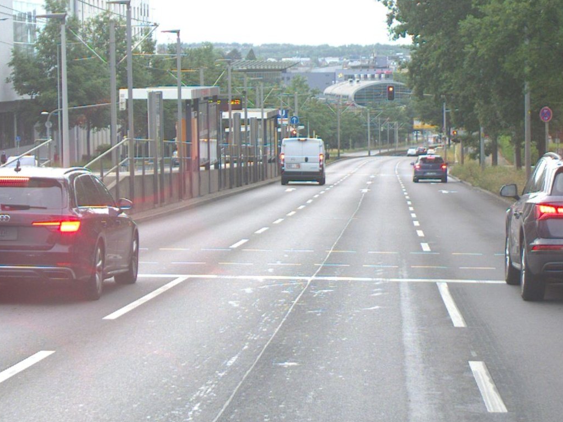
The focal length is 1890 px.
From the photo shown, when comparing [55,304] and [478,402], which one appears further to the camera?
[55,304]

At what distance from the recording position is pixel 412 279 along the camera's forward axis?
24985mm

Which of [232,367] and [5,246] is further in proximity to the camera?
[5,246]

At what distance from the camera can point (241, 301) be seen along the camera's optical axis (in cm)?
2041

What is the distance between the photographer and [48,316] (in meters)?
18.1

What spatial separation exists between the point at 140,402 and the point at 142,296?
9.12 m

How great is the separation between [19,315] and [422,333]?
3.97 m

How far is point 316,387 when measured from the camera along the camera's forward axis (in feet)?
41.6

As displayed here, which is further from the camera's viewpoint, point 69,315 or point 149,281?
point 149,281

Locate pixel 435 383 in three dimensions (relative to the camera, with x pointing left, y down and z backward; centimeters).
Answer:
(-106, 118, -1314)

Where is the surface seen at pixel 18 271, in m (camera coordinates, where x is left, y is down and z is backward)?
(2.68, 0.61, -19.15)

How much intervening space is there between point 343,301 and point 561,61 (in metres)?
48.4

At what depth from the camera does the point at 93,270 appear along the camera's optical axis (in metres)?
19.5

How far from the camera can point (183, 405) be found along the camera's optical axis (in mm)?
11666

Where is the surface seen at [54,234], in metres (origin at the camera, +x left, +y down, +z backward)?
(2.31, 0.24, -19.25)

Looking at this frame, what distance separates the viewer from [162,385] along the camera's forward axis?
1283cm

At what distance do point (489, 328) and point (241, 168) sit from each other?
54884 millimetres

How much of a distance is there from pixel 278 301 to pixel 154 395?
27.0 ft

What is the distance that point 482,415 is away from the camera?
11629mm

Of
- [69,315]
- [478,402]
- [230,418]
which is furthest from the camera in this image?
[69,315]

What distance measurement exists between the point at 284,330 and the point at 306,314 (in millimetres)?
1854

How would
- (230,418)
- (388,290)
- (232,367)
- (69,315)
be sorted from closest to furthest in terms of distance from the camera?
(230,418)
(232,367)
(69,315)
(388,290)

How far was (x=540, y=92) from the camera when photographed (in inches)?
2671
